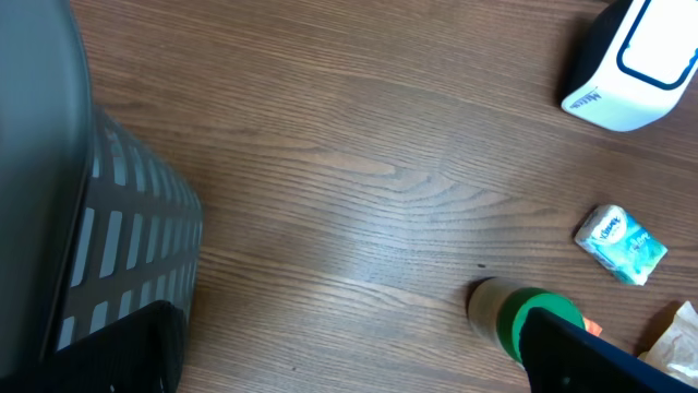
Looking through the camera, the surface at (283, 164) is about 36.0 cm away.
Looking through the camera, the surface at (576, 290) is about 38.3 cm away.
Looking through the camera, the surface at (181, 198) is about 25.1 cm away.
